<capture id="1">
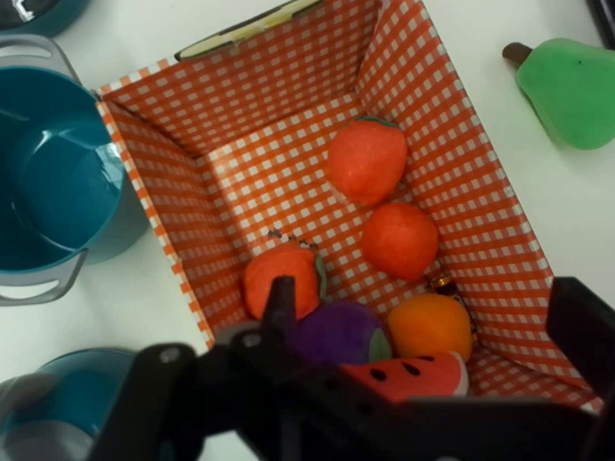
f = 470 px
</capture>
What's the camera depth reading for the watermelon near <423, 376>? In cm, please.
23.3 centimetres, roughly.
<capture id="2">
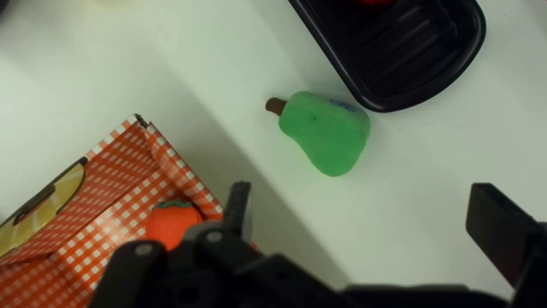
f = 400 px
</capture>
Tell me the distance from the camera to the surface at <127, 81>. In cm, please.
Approximately 37.3 centimetres.
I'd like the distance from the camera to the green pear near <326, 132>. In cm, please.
The green pear near <326, 132> sits about 34.2 centimetres away.
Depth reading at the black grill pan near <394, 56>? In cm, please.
Maybe 39.9 centimetres.
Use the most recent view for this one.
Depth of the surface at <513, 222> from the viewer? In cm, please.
12.8 centimetres, roughly.
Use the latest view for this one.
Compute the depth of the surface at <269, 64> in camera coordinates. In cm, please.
It's 38.7 centimetres away.
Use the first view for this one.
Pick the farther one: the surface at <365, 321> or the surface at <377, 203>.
Looks like the surface at <377, 203>.
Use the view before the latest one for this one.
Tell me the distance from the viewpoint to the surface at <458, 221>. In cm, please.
29.0 centimetres, roughly.
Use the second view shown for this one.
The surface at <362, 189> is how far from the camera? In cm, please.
About 40.2 centimetres from the camera.
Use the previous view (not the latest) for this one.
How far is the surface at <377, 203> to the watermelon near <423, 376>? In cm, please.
About 13.5 centimetres.
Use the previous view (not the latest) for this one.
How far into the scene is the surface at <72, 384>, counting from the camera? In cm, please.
The depth is 28.4 centimetres.
